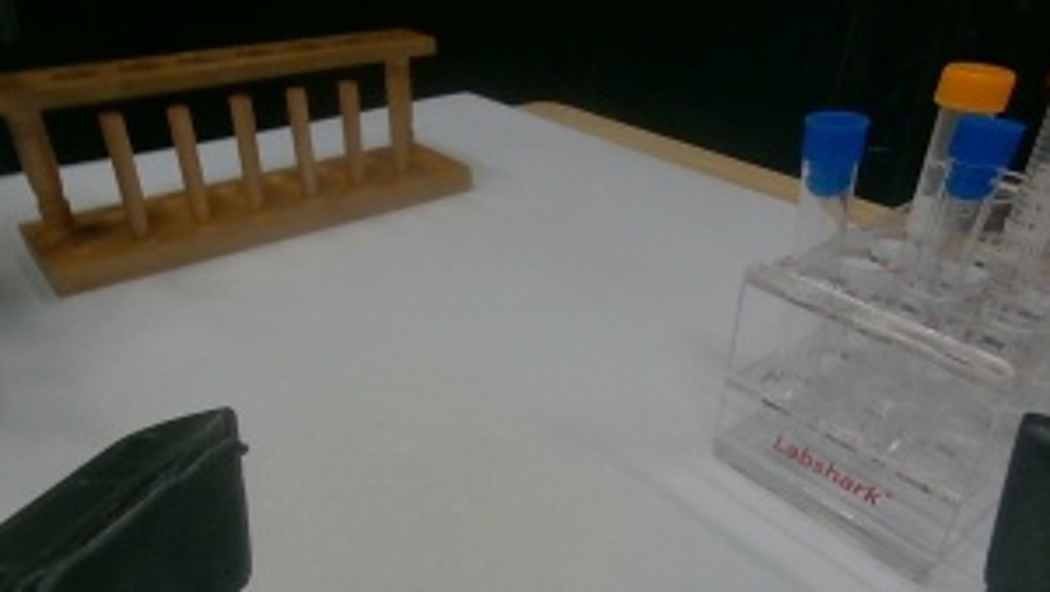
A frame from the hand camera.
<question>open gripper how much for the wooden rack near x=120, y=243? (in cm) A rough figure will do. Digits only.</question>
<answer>10</answer>
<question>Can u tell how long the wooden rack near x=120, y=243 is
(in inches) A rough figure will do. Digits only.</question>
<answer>8</answer>
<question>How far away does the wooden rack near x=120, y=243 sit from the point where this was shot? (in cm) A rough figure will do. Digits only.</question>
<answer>37</answer>
